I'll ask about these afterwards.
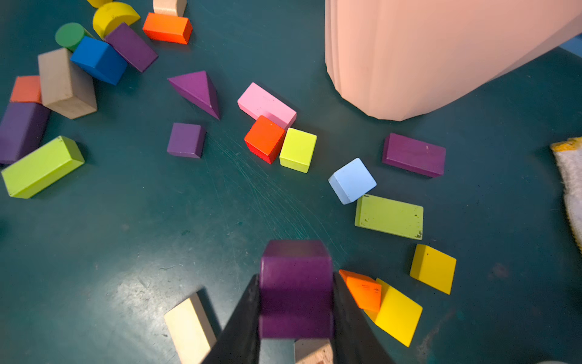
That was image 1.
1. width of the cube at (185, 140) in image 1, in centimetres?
3.4
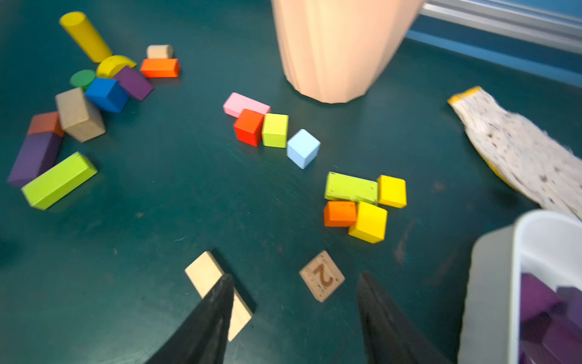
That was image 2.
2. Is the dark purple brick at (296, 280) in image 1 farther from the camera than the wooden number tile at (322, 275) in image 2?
No.
